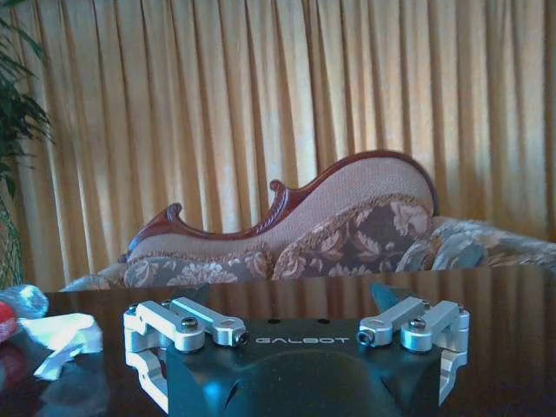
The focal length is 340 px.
**Question:** What's the distance from my viewpoint to the tabletop at (508, 348)? Tell me briefly.
**Answer:** Roughly 0.34 m.

**Question:** Guess how far pixel (43, 181) is from the lens. Tell me briefly.
**Answer:** 2.42 m.

**Question:** How far away from the viewer does pixel (110, 127) sit? Tell me briefly.
**Answer:** Roughly 2.35 m from the viewpoint.

**Question:** the depth at pixel (372, 113)? Tell me briefly.
**Answer:** Roughly 2.26 m.

**Question:** Work out how far pixel (338, 180) is from the camera's viewpoint. Tell me briefly.
**Answer:** Approximately 1.74 m.

**Question:** Is pixel (513, 250) further back in the scene than pixel (143, 214)? True or false?
**Answer:** false

**Question:** Tell me how far it is between the tabletop at (508, 348) and pixel (176, 161). Tell me briefly.
**Answer:** Estimated: 2.25 m.

**Question:** Say the depth of pixel (176, 161). Tell me briefly.
**Answer:** Its depth is about 2.34 m.

